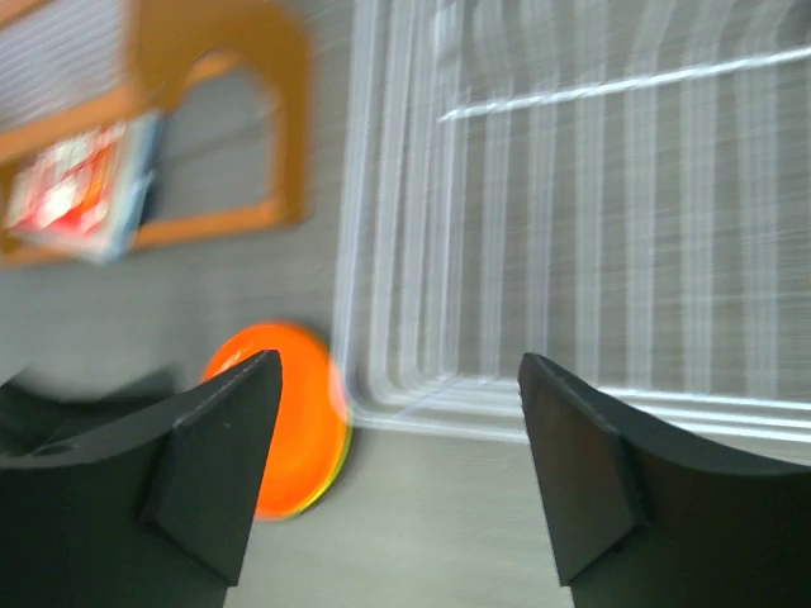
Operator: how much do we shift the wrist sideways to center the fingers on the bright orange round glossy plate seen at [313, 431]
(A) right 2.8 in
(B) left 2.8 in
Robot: B
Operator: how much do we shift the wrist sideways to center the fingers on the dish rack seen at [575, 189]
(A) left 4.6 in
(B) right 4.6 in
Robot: B
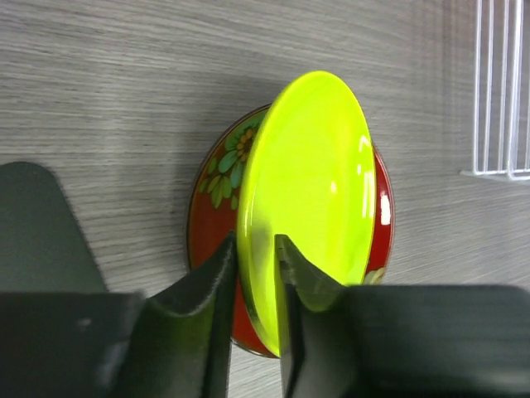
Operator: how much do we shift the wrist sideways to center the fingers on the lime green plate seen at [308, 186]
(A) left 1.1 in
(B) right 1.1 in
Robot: B
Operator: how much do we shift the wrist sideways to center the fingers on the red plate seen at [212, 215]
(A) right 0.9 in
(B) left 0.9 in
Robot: B
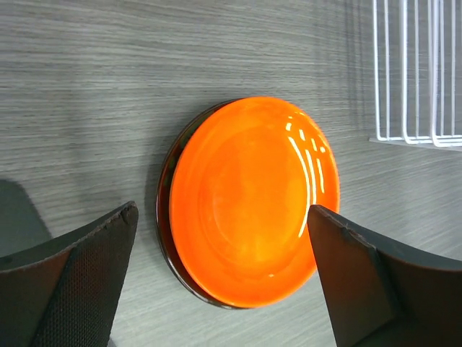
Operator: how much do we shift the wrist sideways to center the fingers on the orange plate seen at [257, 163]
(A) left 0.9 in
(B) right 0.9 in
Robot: B
